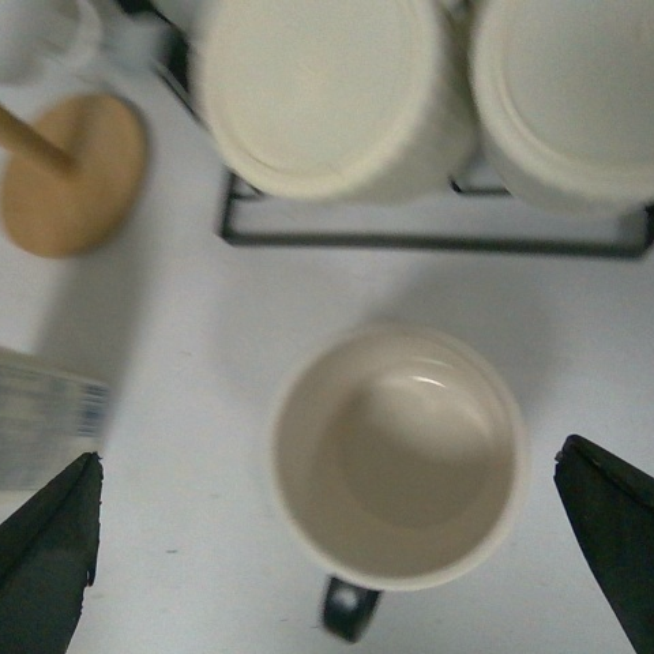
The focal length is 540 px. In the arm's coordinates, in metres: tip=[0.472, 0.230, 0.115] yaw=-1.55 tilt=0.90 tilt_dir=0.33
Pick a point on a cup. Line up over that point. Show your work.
Cup: pixel (399, 446)
Going straight down, the gripper lands at: (409, 491)
Gap right in the image ~ -0.004 m
Gap up in the image ~ 0.022 m
Image right, in the arm's axes = (cos(yaw), sin(yaw)) = (cos(-1.55), sin(-1.55)) = (0.021, -1.000)
Image up, in the arm's axes = (-sin(yaw), cos(yaw)) = (1.000, 0.021)
Move = gap right * image right + gap up * image up = -0.004 * (0.021, -1.000) + 0.022 * (1.000, 0.021) = (0.022, 0.004) m
Goal = tip + move = (0.472, 0.230) + (0.022, 0.004) = (0.494, 0.234) m
Length of the move = sqrt(0.022**2 + 0.004**2) = 0.022 m
Lined up before moving (within 0.02 m)? 0.022 >= 0.02, so no
